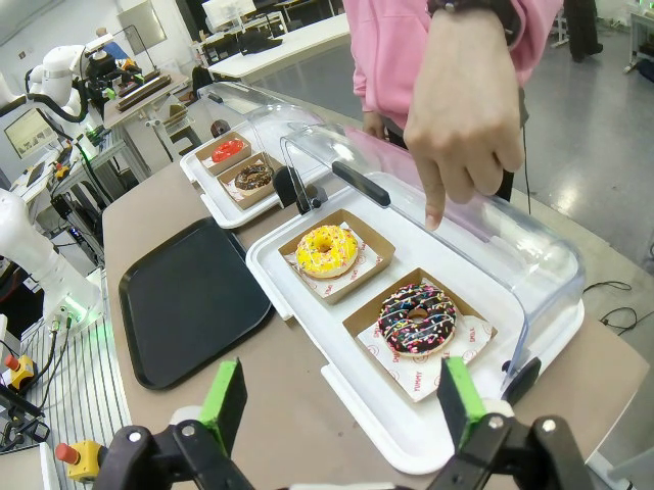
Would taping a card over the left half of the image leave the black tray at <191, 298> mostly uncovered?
no
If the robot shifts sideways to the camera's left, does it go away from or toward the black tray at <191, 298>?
toward
